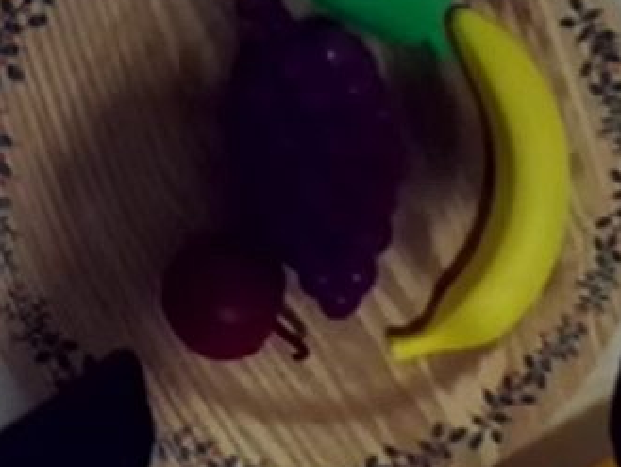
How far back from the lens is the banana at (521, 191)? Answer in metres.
I'd estimate 0.281m.

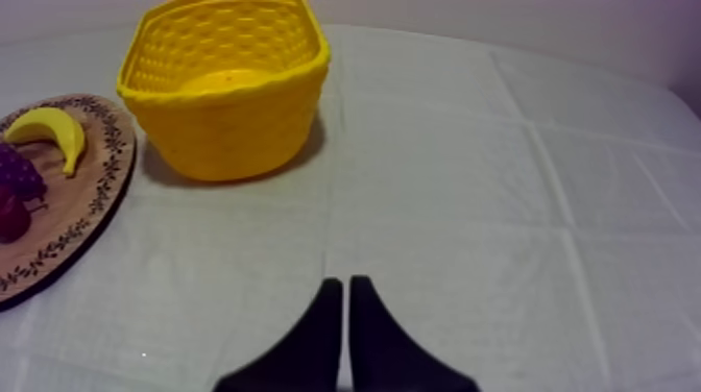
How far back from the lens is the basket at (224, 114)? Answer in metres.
I'd estimate 0.278m.

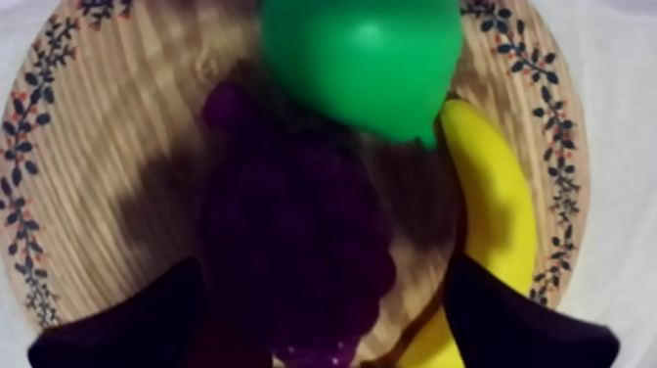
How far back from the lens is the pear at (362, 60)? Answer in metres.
I'd estimate 0.099m.

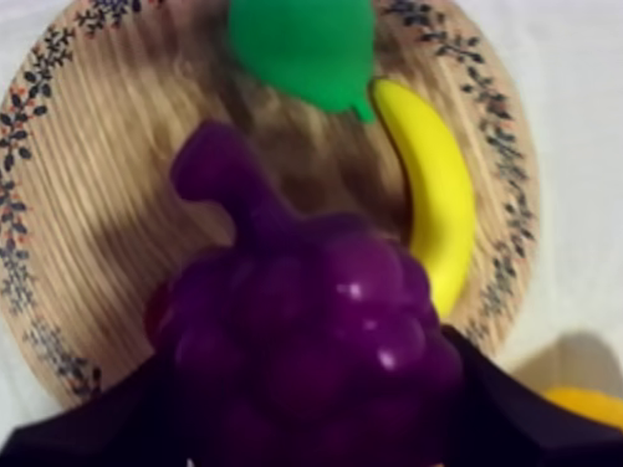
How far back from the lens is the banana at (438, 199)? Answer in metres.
I'd estimate 0.226m.

